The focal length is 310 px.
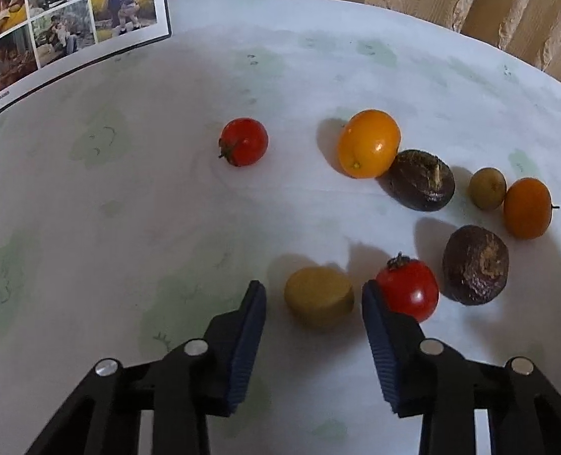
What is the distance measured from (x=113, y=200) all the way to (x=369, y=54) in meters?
0.281

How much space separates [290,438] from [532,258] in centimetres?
17.9

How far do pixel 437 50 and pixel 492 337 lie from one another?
36.2 cm

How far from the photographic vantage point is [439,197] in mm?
154

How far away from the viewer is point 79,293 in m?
0.122

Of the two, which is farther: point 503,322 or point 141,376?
point 503,322

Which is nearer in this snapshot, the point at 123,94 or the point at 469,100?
the point at 123,94

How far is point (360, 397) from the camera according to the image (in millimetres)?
109

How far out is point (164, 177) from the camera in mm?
164

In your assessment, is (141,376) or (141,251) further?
(141,251)

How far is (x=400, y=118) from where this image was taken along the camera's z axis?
0.713 ft

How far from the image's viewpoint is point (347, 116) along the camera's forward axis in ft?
0.692

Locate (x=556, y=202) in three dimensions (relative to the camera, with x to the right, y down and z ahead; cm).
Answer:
(23.5, -1.8, 18.6)

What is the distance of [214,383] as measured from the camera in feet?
0.213

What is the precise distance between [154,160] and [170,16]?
24.3 centimetres

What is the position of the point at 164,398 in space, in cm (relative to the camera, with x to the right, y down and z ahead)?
(-2.6, 3.7, 5.6)

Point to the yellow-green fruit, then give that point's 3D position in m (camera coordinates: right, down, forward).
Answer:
[319,296], at (0.014, 0.026, 0.115)

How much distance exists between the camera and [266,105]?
0.210 m
